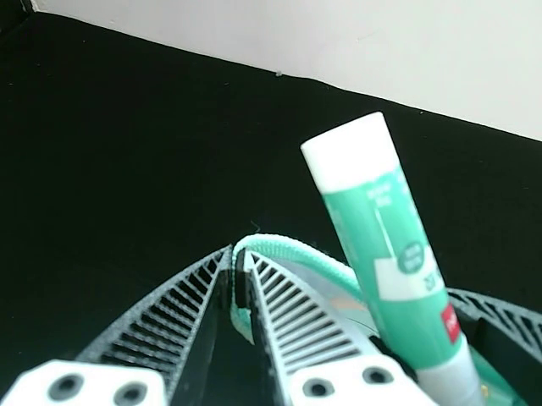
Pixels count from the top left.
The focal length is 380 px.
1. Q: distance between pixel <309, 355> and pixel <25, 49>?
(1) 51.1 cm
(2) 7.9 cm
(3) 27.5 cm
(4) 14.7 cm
(1)
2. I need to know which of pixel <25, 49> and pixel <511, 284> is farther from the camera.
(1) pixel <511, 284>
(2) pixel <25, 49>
(2)
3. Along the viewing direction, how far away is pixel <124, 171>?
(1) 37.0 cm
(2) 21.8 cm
(1)
